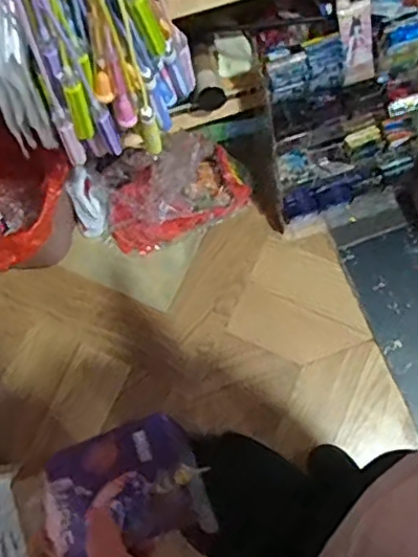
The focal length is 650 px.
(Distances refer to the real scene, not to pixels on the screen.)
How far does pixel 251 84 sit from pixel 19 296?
0.638 metres

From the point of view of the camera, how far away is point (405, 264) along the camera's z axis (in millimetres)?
1349

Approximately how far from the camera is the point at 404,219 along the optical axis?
137.3cm

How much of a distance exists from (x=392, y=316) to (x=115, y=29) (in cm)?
82.0

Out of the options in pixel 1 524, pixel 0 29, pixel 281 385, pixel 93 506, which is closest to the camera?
pixel 93 506

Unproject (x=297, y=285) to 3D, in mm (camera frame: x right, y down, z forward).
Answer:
(186, 14, 1349)

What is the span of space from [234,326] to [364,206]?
1.293 ft

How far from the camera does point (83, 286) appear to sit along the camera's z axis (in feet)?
4.462

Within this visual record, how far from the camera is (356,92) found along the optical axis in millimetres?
1131

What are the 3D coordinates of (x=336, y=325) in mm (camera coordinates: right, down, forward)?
(267, 96, 1333)

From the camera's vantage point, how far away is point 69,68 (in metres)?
0.812

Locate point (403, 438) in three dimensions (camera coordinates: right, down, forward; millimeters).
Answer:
(388, 317, 1273)

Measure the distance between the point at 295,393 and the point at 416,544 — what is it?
3.325 ft

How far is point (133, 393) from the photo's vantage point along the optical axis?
132.2cm

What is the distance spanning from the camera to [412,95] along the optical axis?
114.3cm

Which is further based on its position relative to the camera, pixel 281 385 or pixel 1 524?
pixel 281 385

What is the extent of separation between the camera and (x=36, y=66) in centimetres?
79.8

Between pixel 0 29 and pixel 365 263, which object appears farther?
pixel 365 263

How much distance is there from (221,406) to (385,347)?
1.171ft

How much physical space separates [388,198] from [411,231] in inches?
4.18

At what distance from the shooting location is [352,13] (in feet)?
3.459

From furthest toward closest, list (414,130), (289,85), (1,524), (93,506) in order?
(414,130) > (289,85) > (1,524) > (93,506)

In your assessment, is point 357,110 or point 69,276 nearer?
point 357,110
